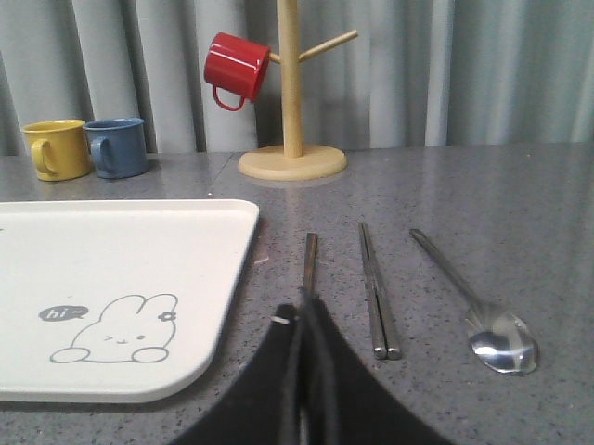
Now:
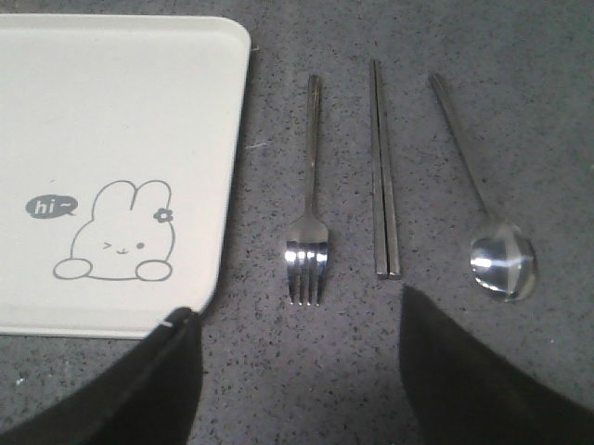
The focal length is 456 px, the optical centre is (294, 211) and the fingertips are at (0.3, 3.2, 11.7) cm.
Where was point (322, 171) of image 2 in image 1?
[319, 287]
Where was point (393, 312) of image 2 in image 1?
[396, 386]
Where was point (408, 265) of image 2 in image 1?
[408, 349]
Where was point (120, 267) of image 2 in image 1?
[117, 353]
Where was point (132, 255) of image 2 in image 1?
[131, 344]
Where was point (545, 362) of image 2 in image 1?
[568, 424]
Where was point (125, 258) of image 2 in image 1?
[124, 346]
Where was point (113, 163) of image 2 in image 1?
[128, 285]
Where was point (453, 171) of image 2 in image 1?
[441, 285]
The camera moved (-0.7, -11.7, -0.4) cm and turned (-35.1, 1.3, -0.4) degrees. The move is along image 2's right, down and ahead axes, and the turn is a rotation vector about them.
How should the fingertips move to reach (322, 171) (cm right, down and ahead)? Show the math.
Same point in image 1: (319, 287)
Lens distortion: small
With the camera's turn undone = (319, 287) rotated by (35.1, -1.3, 0.4) degrees = (311, -8)
Parallax in y = -8 - 171 = -179 px
Pixels from centre = -8 - 211 = -219 px
Depth = (focal length × move down - pixels from centre × move ahead) / parallax = (456 × (-11.7) - (-219) × (-0.4)) / (-179) = (-5335.2 - 87.6) / (-179) = -5422.8 / (-179) = 30.3 cm
Right of the camera = (x - centre x) × depth / focal length = (322 - 294) × 30.3 / 456 = 1.9 cm
Down from the camera = (y - centre y) × depth / focal length = (171 - 211) × 30.3 / 456 = -2.7 cm
From the fingertips = (right, down, depth) - fingertips = (1.9, -2.7, 30.3) - (0.3, 3.2, 11.7) = (1.6, -5.9, 18.6) cm
If I closed now, would that point be between the fingertips? no
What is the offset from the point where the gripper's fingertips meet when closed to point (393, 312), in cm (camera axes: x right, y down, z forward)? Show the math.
Same point in image 1: (396, 386)
Lens distortion: small
With the camera's turn undone = (396, 386) rotated by (35.1, -1.3, 0.4) degrees = (381, 97)
Parallax in y = 97 - 312 = -215 px
Pixels from centre = 97 - 211 = -114 px
Depth = (focal length × move down - pixels from centre × move ahead) / parallax = (456 × (-11.7) - (-114) × (-0.4)) / (-215) = (-5335.2 - 45.6) / (-215) = -5380.8 / (-215) = 25.0 cm
Right of the camera = (x - centre x) × depth / focal length = (393 - 294) × 25.0 / 456 = 5.4 cm
Down from the camera = (y - centre y) × depth / focal length = (312 - 211) × 25.0 / 456 = 5.5 cm
From the fingertips = (right, down, depth) - fingertips = (5.4, 5.5, 25.0) - (0.3, 3.2, 11.7) = (5.1, 2.3, 13.3) cm
If I closed now, would that point be between the fingertips? no
